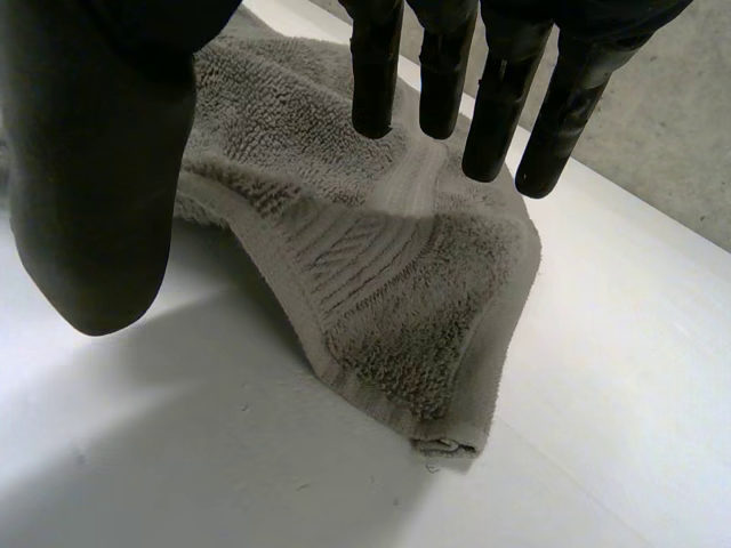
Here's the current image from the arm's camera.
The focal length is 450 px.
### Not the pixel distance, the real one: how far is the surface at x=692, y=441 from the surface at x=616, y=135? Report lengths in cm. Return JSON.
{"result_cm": 48.9}

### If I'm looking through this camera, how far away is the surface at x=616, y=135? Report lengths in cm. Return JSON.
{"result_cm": 57.3}

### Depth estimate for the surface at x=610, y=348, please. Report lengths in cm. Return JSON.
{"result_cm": 22.1}

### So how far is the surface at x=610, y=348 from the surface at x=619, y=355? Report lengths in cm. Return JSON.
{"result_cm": 0.5}

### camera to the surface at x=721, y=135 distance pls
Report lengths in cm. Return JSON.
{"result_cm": 51.7}

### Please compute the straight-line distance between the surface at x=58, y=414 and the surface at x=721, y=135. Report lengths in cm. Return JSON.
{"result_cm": 66.7}

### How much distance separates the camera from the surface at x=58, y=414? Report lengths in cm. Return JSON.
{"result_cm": 10.5}

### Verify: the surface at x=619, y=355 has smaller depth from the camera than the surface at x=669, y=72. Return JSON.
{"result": true}

